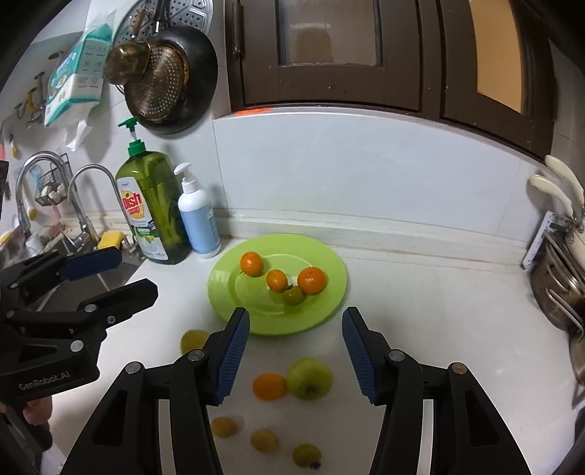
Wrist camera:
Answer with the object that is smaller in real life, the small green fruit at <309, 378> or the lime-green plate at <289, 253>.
small green fruit
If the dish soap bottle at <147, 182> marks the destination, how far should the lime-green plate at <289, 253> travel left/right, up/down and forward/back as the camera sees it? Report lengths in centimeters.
left by 23.7, up by 11.9, back by 11.0
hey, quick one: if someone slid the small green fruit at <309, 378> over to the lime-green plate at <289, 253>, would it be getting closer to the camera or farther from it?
farther
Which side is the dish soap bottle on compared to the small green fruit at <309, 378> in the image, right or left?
left
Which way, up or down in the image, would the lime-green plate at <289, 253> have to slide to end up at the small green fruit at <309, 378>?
down
